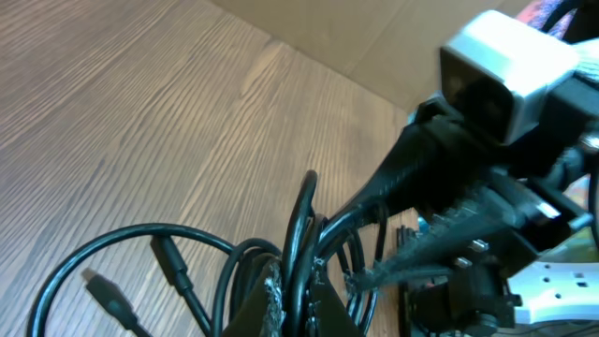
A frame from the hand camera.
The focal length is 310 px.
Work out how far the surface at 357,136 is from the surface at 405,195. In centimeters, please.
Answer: 51.7
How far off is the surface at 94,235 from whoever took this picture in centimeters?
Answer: 35.0
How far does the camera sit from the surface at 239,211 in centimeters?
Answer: 45.1
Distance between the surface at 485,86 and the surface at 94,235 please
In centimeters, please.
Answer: 40.3
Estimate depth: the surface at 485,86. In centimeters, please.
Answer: 12.1
